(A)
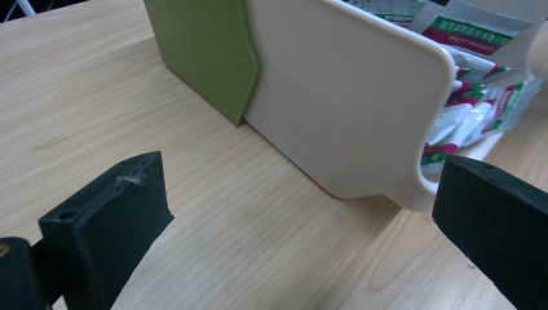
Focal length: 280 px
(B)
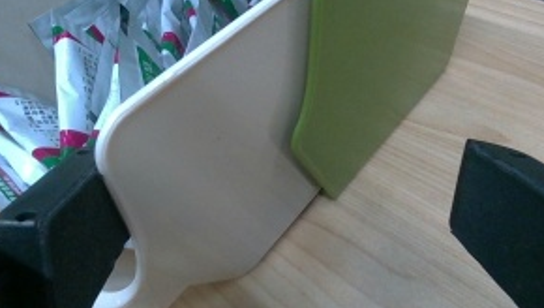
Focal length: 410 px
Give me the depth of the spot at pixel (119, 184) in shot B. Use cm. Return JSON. {"result_cm": 7.7}
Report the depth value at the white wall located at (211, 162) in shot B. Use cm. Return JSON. {"result_cm": 9.5}
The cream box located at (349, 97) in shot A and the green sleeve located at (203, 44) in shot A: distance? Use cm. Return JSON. {"result_cm": 11.8}
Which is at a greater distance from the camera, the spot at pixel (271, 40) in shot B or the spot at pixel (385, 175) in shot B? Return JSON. {"result": "spot at pixel (385, 175) in shot B"}
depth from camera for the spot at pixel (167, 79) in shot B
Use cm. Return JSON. {"result_cm": 7.4}
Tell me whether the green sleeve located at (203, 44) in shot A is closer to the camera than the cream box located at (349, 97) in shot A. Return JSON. {"result": false}
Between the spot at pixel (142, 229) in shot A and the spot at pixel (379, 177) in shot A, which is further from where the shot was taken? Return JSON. {"result": "spot at pixel (379, 177) in shot A"}
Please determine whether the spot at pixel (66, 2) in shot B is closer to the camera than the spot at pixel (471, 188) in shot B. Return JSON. {"result": false}
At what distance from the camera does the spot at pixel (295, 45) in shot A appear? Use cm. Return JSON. {"result_cm": 12.8}
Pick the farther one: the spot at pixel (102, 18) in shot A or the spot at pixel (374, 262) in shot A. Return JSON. {"result": "spot at pixel (102, 18) in shot A"}
